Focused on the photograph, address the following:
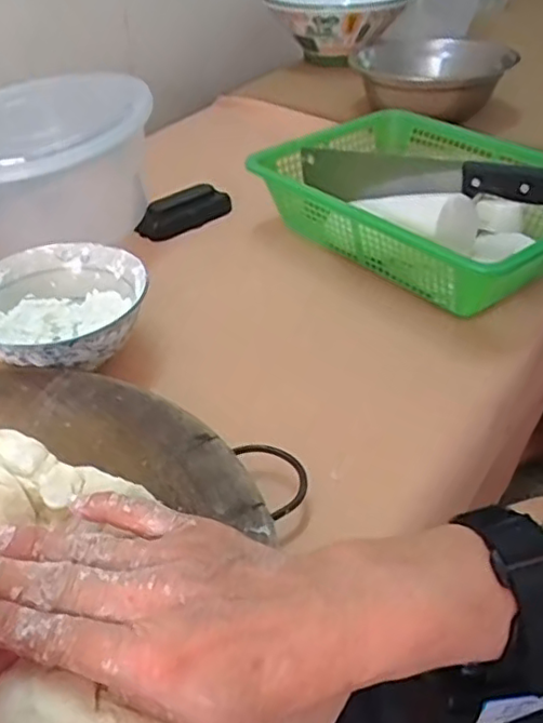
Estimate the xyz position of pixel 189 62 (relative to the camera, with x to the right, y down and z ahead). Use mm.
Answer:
(-154, -553, 1283)

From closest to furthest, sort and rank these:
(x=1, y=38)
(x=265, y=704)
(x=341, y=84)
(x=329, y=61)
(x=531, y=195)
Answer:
(x=265, y=704) → (x=531, y=195) → (x=1, y=38) → (x=341, y=84) → (x=329, y=61)

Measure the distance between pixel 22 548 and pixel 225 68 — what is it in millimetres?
1187

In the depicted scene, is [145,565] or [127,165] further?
[127,165]

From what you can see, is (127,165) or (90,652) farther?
(127,165)

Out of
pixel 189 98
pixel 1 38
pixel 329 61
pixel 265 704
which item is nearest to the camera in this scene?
pixel 265 704

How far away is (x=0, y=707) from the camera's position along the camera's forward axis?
0.236 m

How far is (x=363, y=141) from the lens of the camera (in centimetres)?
77.5

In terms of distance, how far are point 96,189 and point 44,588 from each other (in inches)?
19.51

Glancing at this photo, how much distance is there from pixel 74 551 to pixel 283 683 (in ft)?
0.315

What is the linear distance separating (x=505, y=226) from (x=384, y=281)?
0.492ft

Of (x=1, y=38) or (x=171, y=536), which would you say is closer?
(x=171, y=536)

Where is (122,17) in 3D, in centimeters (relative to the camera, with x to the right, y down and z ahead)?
(-20.9, -47.7, 95.9)

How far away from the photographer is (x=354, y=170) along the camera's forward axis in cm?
67.3

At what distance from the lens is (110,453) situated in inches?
15.93

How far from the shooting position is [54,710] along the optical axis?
0.234 metres

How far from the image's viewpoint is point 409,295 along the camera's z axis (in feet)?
2.012

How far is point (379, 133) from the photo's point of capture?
0.785m

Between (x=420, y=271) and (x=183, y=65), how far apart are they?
0.900 metres

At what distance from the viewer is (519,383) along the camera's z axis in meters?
0.578

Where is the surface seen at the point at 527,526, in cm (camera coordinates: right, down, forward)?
(10.0, 6.6, 26.7)

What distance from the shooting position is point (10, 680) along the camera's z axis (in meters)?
0.242

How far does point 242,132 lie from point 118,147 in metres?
0.361
